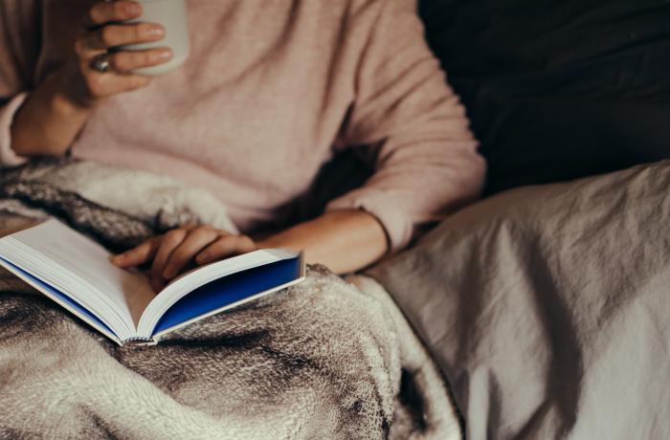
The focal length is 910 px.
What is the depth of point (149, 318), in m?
0.703
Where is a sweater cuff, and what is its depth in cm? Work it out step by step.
Location: (380, 212)
Opposite edges: (346, 193), (412, 234)
Size in pixels = sqrt((412 - 346)^2 + (234 - 193)^2) = 78 px
True size ≈ 8.0 cm
Depth = focal length * true size / size in pixels = 910 * 8.0 / 78 = 93.3 cm
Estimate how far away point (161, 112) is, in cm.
98.4
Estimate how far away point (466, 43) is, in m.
1.003
